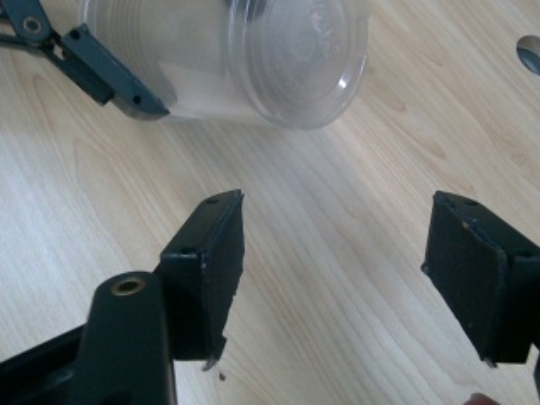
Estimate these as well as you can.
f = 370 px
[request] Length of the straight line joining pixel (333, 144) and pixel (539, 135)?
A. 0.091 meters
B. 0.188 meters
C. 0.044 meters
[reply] B.
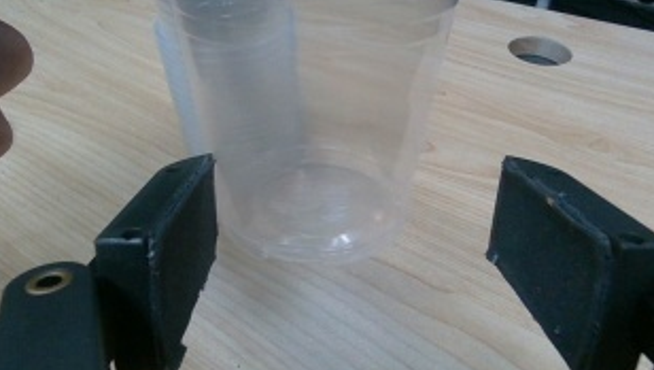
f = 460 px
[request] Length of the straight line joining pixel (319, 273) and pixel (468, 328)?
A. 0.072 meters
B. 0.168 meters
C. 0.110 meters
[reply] A.
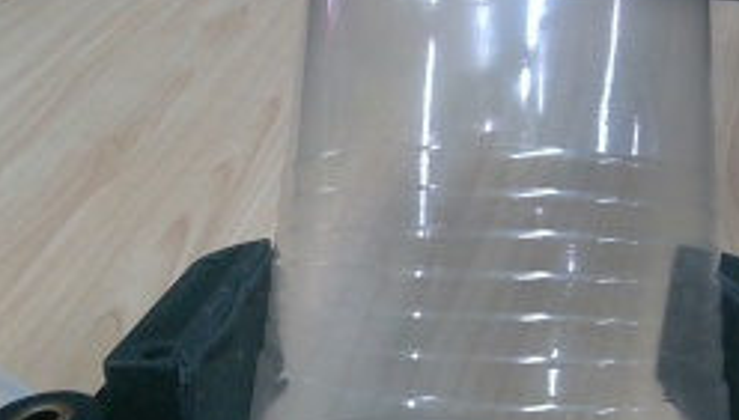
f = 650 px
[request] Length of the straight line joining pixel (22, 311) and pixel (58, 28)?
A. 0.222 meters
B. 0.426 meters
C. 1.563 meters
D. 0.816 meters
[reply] A.
